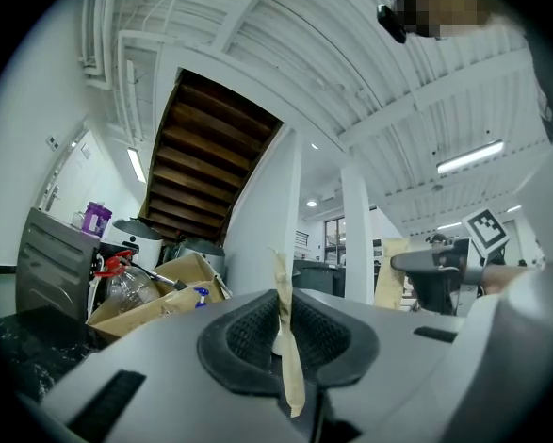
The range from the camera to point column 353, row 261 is 131.8 centimetres.
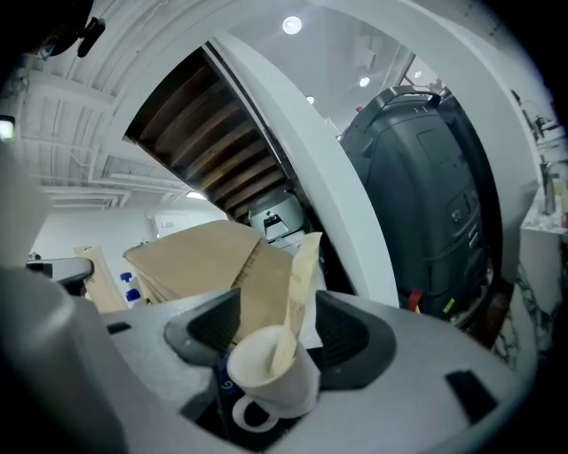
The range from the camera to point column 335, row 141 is 32.8 centimetres.
